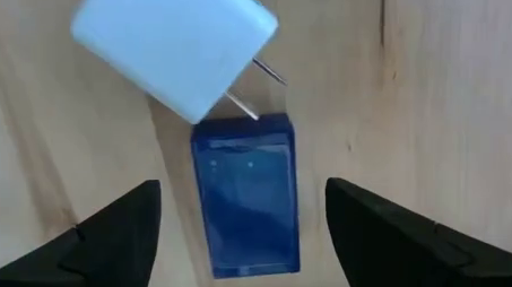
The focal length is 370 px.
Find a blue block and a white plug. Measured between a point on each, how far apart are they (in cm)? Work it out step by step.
Blue block: pixel (245, 208), depth ≈ 13.5 cm
White plug: pixel (173, 27), depth ≈ 9.9 cm
Gap in the image plane ≈ 6.0 cm
Depth gap = 13.5 - 9.9 = 3.6 cm
Total distance = √(gap in the image plane² + depth gap²) = √(6.0² + 3.6²) = 7.0 cm
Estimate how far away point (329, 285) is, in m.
0.166
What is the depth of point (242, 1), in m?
0.096
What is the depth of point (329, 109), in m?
0.132
